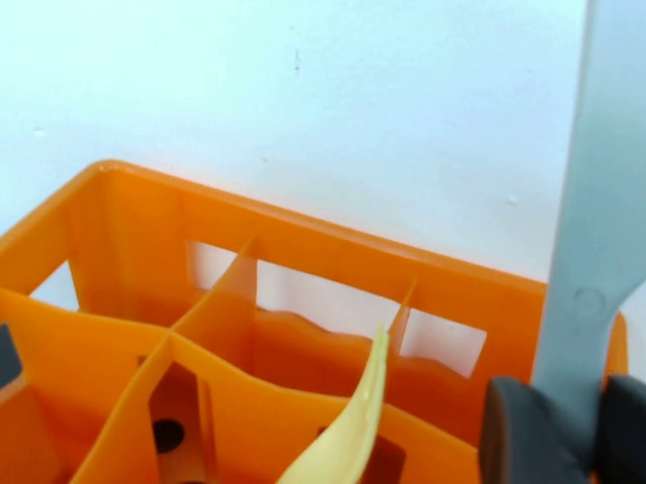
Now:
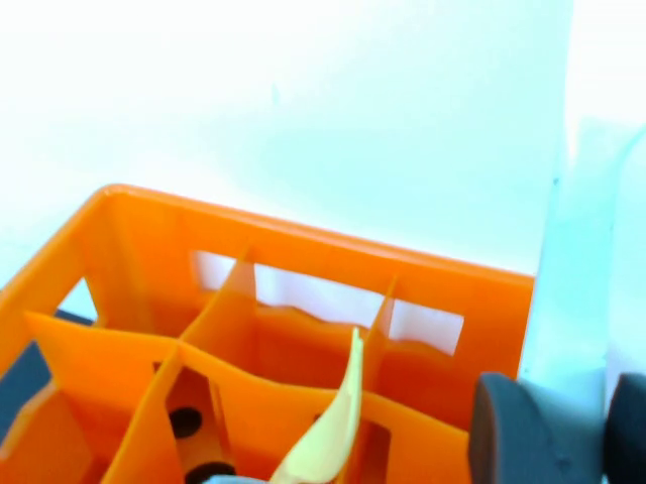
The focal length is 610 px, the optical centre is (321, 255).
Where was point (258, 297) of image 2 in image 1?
[258, 300]
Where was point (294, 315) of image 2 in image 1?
[295, 322]
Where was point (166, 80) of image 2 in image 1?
[178, 47]
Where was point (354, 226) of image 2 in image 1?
[372, 224]
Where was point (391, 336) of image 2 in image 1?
[402, 352]
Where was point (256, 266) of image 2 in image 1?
[259, 263]
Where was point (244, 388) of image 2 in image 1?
[240, 391]
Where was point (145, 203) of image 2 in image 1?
[143, 183]
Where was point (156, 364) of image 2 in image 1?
[142, 358]
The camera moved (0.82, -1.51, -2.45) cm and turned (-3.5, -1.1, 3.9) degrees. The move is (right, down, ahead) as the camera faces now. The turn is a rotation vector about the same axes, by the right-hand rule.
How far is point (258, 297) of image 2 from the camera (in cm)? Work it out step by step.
In image 1: (258, 300)
Lens distortion: small
Without the rotation = (258, 300) rotated by (3.5, 1.1, -3.9) degrees = (272, 266)
Shift in y = 266 - 297 = -31 px
Pixels from centre = 266 - 255 = 11 px
Depth = (focal length * move down - pixels from centre * move ahead) / shift = (610 * (-1.51) - 11 * (-2.45)) / (-31) = (-921.1 - (-26.95)) / (-31) = -894.15 / (-31) = 28.8 cm
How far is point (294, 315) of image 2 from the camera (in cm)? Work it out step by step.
In image 1: (295, 322)
Lens distortion: small
Without the rotation = (295, 322) rotated by (3.5, 1.1, -3.9) degrees = (310, 286)
Shift in y = 286 - 315 = -29 px
Pixels from centre = 286 - 255 = 31 px
Depth = (focal length * move down - pixels from centre * move ahead) / shift = (610 * (-1.51) - 31 * (-2.45)) / (-29) = (-921.1 - (-75.95)) / (-29) = -845.15 / (-29) = 29.1 cm
